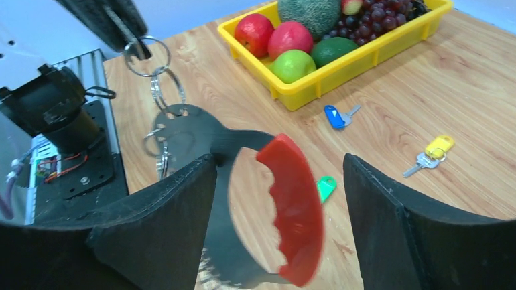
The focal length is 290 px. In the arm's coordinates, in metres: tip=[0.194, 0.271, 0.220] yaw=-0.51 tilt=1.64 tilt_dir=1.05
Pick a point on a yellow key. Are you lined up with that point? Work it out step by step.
Yellow key: at (440, 146)
Where the gripper would land if it went straight down: (269, 162)
Offset right in the image: about 0.201 m
Offset up in the image: about 0.156 m
Image right, in the arm's axes = (cos(yaw), sin(yaw)) = (cos(-0.51), sin(-0.51)) = (0.873, -0.488)
Image up, in the arm's axes = (-sin(yaw), cos(yaw)) = (0.488, 0.873)
Move = offset right * image right + offset up * image up = 0.201 * (0.873, -0.488) + 0.156 * (0.488, 0.873) = (0.252, 0.038) m
Target = tip + move = (0.194, 0.271) + (0.252, 0.038) = (0.446, 0.309) m
Length of the move = sqrt(0.252^2 + 0.038^2) = 0.255 m
Lined up (within 0.02 m)? 0.255 >= 0.02, so no
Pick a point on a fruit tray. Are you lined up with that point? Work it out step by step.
Fruit tray: at (296, 94)
Where the gripper would land if it went straight down: (269, 162)
Offset right in the image: about 0.013 m
Offset up in the image: about 0.245 m
Image right, in the arm's axes = (cos(yaw), sin(yaw)) = (cos(-0.51), sin(-0.51)) = (0.873, -0.488)
Image up, in the arm's axes = (-sin(yaw), cos(yaw)) = (0.488, 0.873)
Move = offset right * image right + offset up * image up = 0.013 * (0.873, -0.488) + 0.245 * (0.488, 0.873) = (0.131, 0.208) m
Target = tip + move = (0.194, 0.271) + (0.131, 0.208) = (0.325, 0.479) m
Length of the move = sqrt(0.131^2 + 0.208^2) = 0.246 m
Lined up (within 0.02 m)? 0.246 >= 0.02, so no
